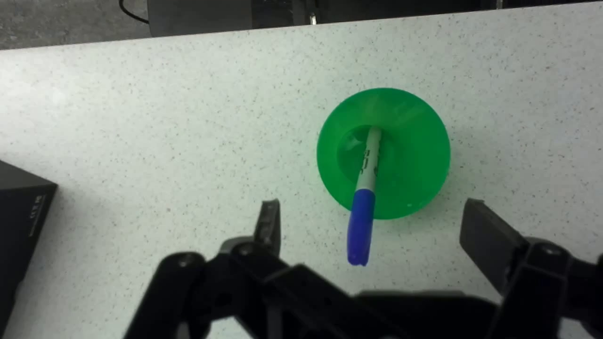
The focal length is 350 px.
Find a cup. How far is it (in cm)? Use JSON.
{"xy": [419, 156], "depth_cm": 23.8}
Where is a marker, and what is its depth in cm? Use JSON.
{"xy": [361, 225], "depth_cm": 18.3}
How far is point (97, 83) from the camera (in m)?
0.294
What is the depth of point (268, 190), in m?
0.288
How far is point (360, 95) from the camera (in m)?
0.205
